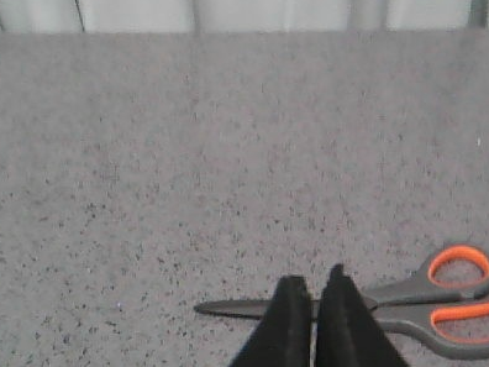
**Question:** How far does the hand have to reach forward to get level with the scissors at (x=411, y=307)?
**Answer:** around 206 mm

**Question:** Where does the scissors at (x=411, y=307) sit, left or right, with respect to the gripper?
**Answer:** right

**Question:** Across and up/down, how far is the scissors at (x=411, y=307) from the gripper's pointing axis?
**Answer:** 58 mm to the right, then 143 mm down

